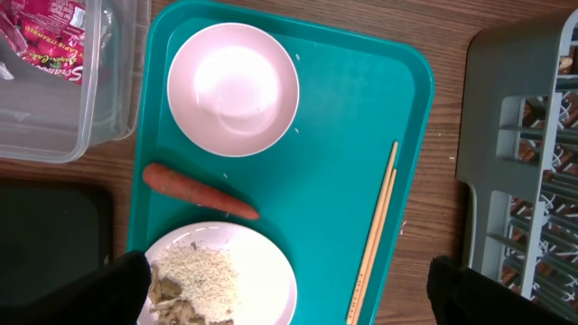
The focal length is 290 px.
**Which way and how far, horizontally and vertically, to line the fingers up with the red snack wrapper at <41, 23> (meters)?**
0.226 m left, then 0.070 m up

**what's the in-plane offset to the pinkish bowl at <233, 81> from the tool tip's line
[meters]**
0.059 m left, then 0.014 m up

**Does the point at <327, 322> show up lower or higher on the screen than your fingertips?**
lower

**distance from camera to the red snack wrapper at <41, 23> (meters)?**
0.265 m

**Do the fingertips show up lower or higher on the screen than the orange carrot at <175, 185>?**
lower

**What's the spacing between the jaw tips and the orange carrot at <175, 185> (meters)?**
0.236 m

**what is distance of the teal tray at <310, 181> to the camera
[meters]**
0.340 m

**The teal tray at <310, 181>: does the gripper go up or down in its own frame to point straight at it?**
down

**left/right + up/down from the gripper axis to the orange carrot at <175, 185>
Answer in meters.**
0.117 m left, then 0.080 m down

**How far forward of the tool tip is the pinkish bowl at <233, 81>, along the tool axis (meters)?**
0.243 m

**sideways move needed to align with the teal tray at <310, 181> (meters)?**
0.023 m right

